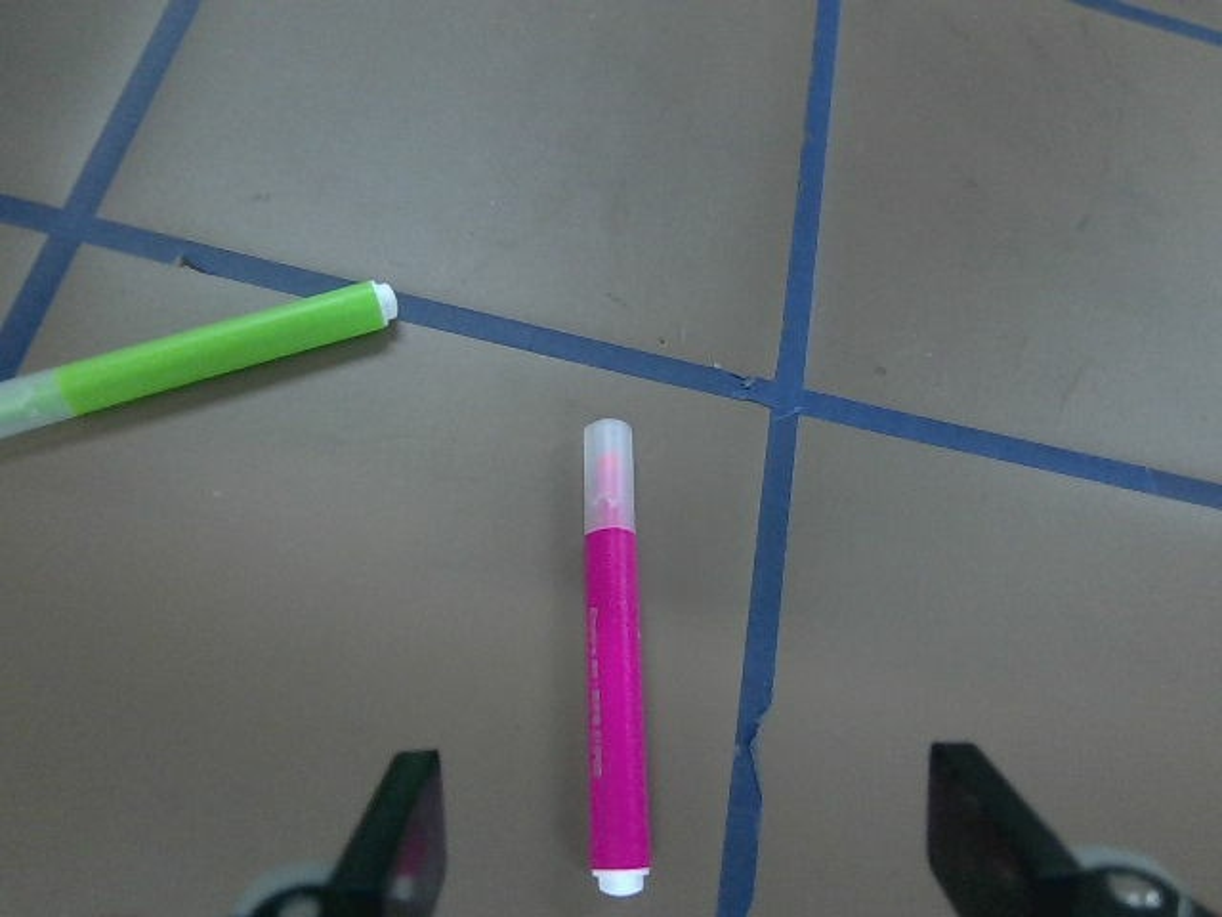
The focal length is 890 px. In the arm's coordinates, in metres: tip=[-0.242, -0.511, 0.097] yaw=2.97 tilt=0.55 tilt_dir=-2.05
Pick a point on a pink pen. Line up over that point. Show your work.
Pink pen: at (613, 616)
Where the gripper would land: (601, 802)
Error right in the image ≈ 0.003 m
Error up in the image ≈ 0.050 m
Image right, in the arm's axes = (cos(yaw), sin(yaw)) = (cos(2.97), sin(2.97)) = (-0.985, 0.171)
Image up, in the arm's axes = (-sin(yaw), cos(yaw)) = (-0.171, -0.985)
Move = error right × image right + error up × image up = 0.003 × (-0.985, 0.171) + 0.050 × (-0.171, -0.985) = (-0.012, -0.049) m
Goal = tip + move = (-0.242, -0.511) + (-0.012, -0.049) = (-0.254, -0.560) m
Length of the move = √((-0.012)² + (-0.049)²) = 0.050 m
Lined up before moving (within 0.02 m)? 0.050 ≥ 0.02, so no
